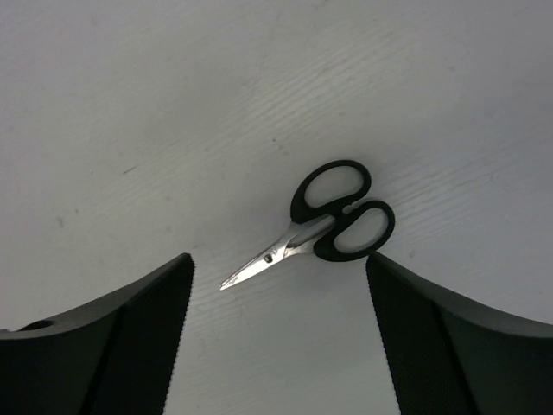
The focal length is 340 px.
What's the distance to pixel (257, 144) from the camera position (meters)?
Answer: The estimated depth of pixel (257, 144) from the camera is 0.198 meters.
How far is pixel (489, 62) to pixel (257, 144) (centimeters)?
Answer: The direct distance between pixel (489, 62) and pixel (257, 144) works out to 13.0 centimeters.
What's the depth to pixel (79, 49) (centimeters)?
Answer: Relative to the camera, pixel (79, 49) sits at a depth of 19.8 centimeters.
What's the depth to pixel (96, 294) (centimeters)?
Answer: In camera coordinates, pixel (96, 294) has a depth of 23.3 centimeters.
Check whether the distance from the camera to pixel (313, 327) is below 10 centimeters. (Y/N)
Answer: N
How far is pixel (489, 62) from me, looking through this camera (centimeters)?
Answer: In this image, the depth of pixel (489, 62) is roughly 17.5 centimeters.
